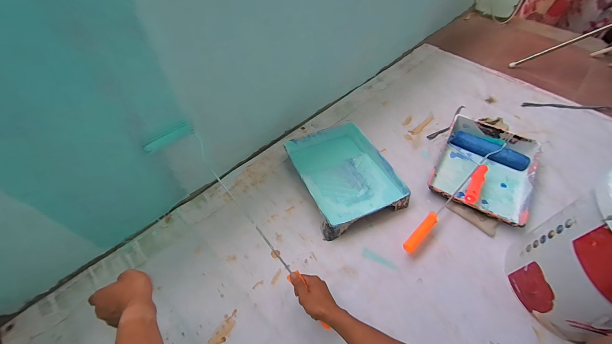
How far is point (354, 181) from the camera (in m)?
0.825
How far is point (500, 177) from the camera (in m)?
0.835
